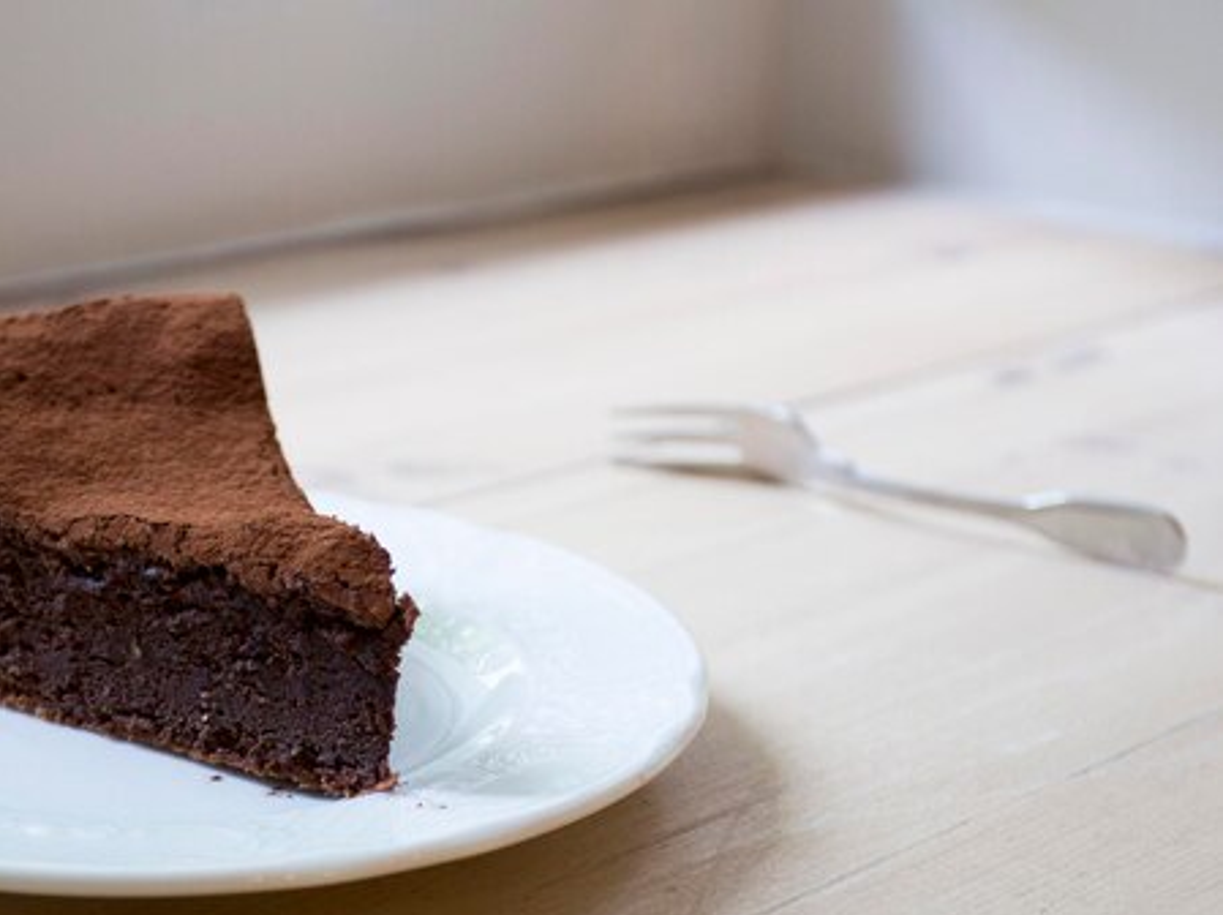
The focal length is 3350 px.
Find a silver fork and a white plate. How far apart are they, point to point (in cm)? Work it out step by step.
Silver fork: at (829, 469), depth ~ 73.3 cm
White plate: at (113, 810), depth ~ 54.2 cm
Offset across the image ~ 15.5 cm
Depth offset = 73.3 - 54.2 = 19.1 cm
Straight-line distance = sqrt(offset across the image**2 + depth offset**2) = sqrt(15.5**2 + 19.1**2) = 24.6 cm
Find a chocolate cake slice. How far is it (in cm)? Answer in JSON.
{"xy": [104, 540], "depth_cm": 57.0}
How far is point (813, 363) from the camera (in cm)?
86.9
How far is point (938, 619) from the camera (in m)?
0.649
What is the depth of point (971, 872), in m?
0.536
